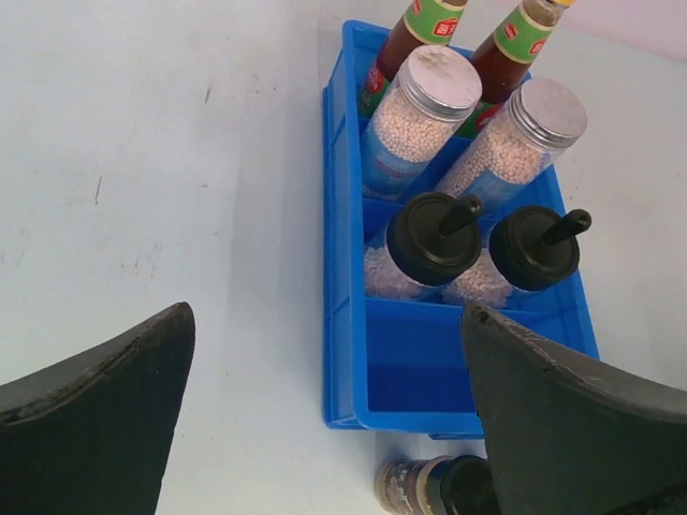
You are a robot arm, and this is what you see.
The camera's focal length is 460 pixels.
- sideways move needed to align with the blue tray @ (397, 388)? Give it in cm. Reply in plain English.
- Compared with the fingertips, the blue tray sits off to the side by 5.5 cm right.
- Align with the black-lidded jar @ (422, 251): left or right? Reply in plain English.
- Horizontally, the black-lidded jar @ (422, 251) is offset from the gripper to the right.
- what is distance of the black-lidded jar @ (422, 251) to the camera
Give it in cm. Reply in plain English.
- The black-lidded jar @ (422, 251) appears at a camera distance of 30.1 cm.
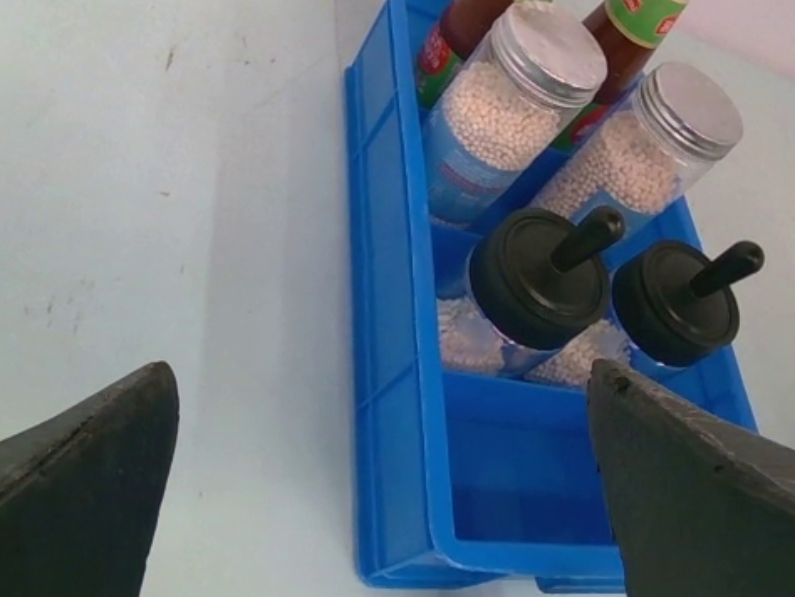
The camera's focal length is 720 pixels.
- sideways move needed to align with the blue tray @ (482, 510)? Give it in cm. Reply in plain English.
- Compared with the fingertips, the blue tray sits off to the side by 5.0 cm right.
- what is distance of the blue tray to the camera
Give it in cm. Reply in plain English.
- The blue tray appears at a camera distance of 37.3 cm.
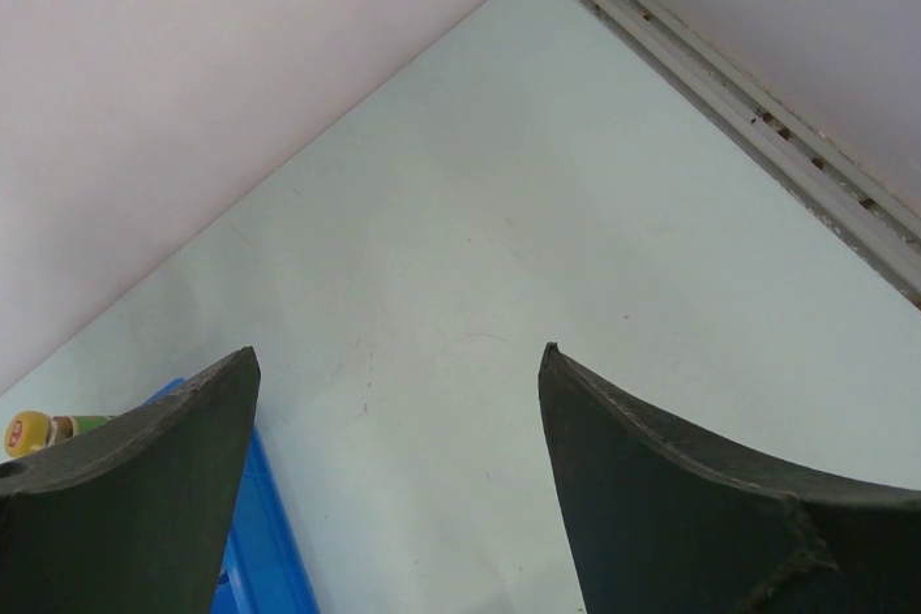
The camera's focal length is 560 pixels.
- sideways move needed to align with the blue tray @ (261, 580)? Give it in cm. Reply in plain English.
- Compared with the fingertips, the blue tray sits off to the side by 10.6 cm left.
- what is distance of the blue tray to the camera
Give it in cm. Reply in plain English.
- The blue tray appears at a camera distance of 42.8 cm.
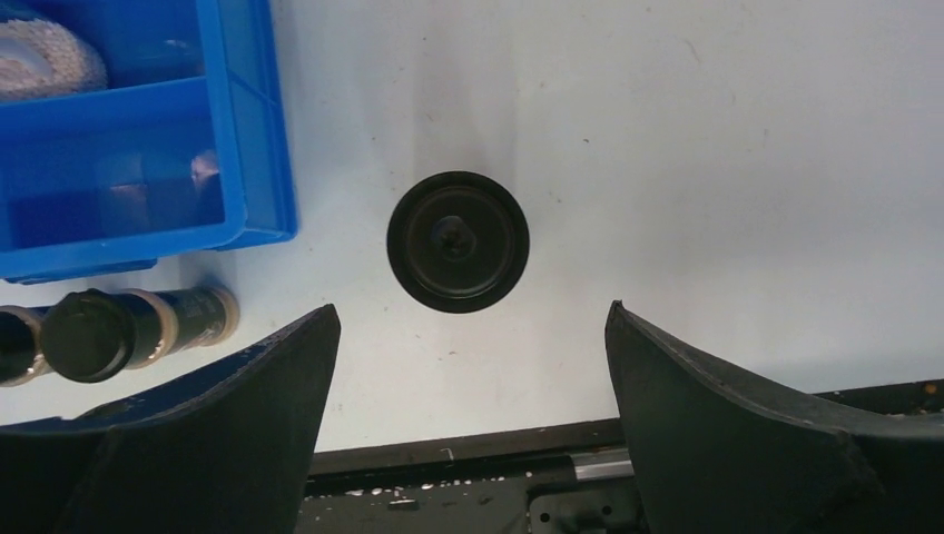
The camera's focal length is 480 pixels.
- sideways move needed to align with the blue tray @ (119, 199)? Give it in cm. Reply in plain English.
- Compared with the fingertips, the blue tray sits off to the side by 23.0 cm left.
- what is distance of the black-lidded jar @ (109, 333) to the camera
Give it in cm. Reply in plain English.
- The black-lidded jar @ (109, 333) appears at a camera distance of 21.1 cm.
